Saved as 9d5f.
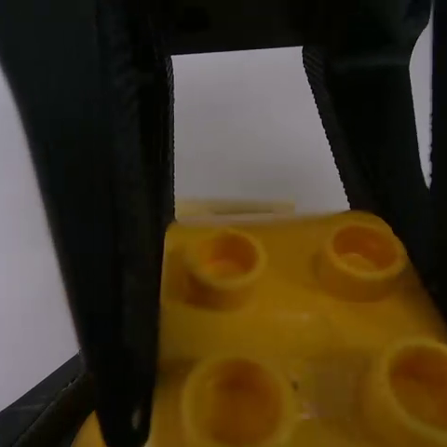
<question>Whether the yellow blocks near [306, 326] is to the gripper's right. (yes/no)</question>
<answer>yes</answer>
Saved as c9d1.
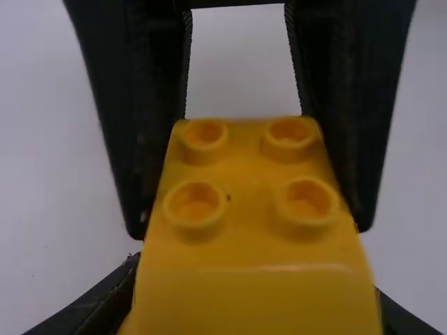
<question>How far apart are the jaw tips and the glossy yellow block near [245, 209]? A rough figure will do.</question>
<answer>5cm</answer>
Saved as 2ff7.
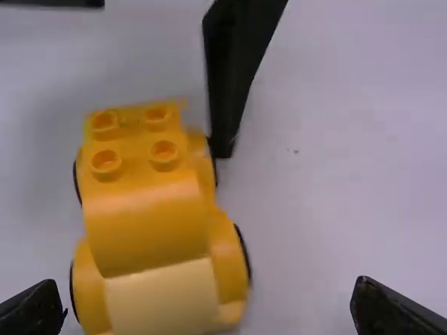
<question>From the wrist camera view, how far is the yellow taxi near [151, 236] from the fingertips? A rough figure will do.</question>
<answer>3cm</answer>
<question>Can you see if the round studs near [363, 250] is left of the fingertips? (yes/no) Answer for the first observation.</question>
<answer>no</answer>
